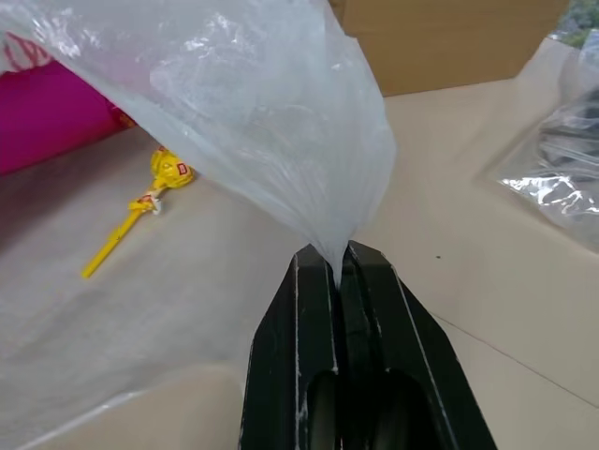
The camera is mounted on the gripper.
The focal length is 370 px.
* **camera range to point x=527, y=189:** 8.4 inches
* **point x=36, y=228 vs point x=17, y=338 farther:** point x=36, y=228
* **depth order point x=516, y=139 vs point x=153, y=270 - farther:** point x=516, y=139
